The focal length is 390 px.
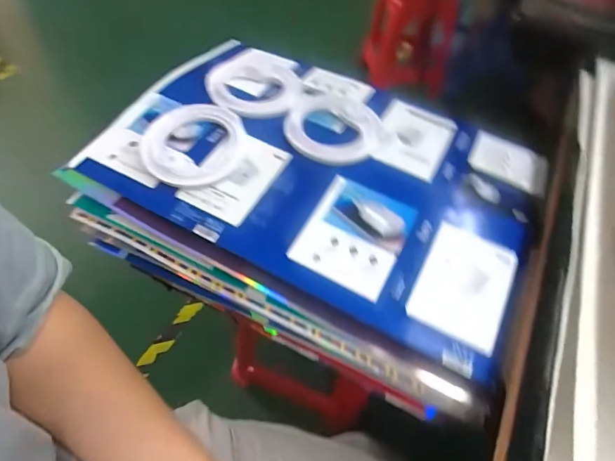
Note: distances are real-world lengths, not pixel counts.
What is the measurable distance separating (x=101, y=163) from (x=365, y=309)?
0.379 metres

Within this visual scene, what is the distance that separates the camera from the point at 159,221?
1.550 feet

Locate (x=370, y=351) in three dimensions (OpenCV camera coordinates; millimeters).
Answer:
(69, 133, 431)

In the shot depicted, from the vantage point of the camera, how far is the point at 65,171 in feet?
1.611

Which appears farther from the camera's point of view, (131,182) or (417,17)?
(417,17)

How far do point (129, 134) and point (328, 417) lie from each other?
30.66 inches

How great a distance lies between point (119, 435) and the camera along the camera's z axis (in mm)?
320

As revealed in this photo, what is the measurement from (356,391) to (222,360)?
0.397m

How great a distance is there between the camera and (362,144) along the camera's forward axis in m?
0.520

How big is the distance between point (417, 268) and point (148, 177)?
13.54 inches

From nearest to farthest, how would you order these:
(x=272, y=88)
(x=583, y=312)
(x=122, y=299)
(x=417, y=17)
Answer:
(x=583, y=312) < (x=272, y=88) < (x=122, y=299) < (x=417, y=17)

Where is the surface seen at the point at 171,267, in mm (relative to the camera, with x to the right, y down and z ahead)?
(-176, 48, 506)

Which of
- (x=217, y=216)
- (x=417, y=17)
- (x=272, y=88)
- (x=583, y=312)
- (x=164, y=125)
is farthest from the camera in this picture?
(x=417, y=17)

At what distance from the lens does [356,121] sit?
548 millimetres

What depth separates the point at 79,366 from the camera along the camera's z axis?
1.086ft

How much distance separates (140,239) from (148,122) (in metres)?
0.163

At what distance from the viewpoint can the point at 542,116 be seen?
79.97 inches

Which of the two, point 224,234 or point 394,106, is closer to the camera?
point 224,234

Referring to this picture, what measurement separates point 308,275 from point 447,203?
0.209 metres

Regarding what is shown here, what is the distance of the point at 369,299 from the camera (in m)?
0.423

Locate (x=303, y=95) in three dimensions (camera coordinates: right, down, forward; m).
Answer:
(-0.005, -0.200, 0.581)

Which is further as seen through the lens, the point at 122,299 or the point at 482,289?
the point at 122,299

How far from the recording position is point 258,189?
0.492 meters
